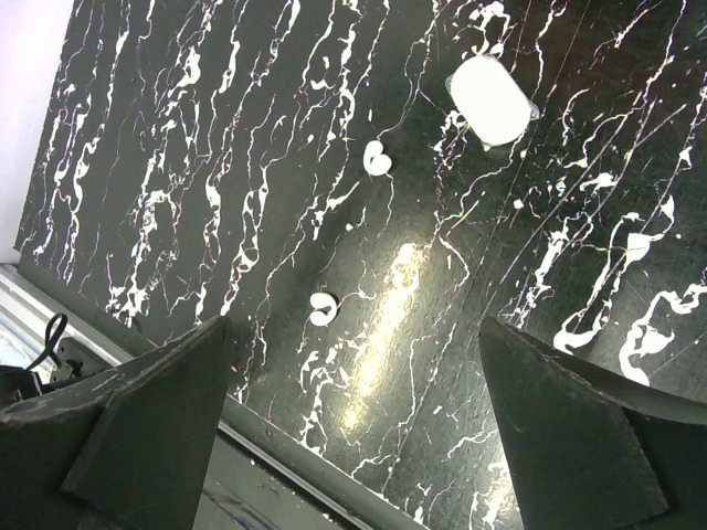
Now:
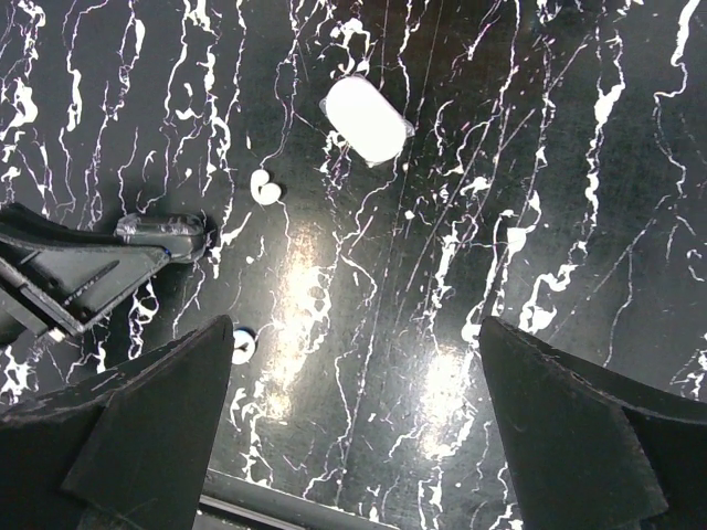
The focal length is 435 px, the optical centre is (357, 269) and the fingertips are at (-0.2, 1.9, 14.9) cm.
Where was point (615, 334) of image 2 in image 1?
out of view
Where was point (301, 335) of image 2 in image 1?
[382, 309]
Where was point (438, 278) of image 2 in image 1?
[537, 276]
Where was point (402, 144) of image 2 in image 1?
[524, 128]
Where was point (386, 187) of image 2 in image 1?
[498, 172]
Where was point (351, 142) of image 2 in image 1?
[470, 124]
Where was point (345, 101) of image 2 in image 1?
[472, 79]
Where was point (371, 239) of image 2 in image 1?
[473, 223]
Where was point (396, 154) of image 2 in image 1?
[515, 138]
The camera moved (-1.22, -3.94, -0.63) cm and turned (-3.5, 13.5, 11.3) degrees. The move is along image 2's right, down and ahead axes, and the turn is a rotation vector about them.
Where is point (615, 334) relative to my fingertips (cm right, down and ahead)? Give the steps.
Same point in image 1: out of view, so can't triangulate
Depth by eye: about 31.0 cm
Right of the camera: about 18.6 cm
Down from the camera: about 4.6 cm
Offset = (right, down, depth) - fingertips = (18.6, 4.6, 31.0) - (-0.2, 1.9, 14.9) = (18.8, 2.7, 16.1) cm
Is that point where the fingertips would close? no
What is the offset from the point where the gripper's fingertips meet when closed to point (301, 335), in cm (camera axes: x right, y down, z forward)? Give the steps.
Same point in image 1: (382, 309)
Lens distortion: small
With the camera's turn undone = (382, 309) rotated by (3.5, -13.5, -11.3) degrees = (284, 287)
Disparity in y = 287 - 335 = -48 px
Pixels from centre = 287 - 269 = 18 px
Depth = (focal length * move down - pixels from centre * move ahead) / disparity = (435 * (-3.94) - 18 * (-0.63)) / (-48) = (-1713.9 - (-11.34)) / (-48) = -1702.56 / (-48) = 35.5 cm
Right of the camera = (x - centre x) * depth / focal length = (301 - 357) * 35.5 / 435 = -4.6 cm
Down from the camera = (y - centre y) * depth / focal length = (335 - 269) * 35.5 / 435 = 5.4 cm
Offset = (right, down, depth) - fingertips = (-4.6, 5.4, 35.5) - (-0.2, 1.9, 14.9) = (-4.4, 3.5, 20.6) cm
Is that point where the fingertips would close? no
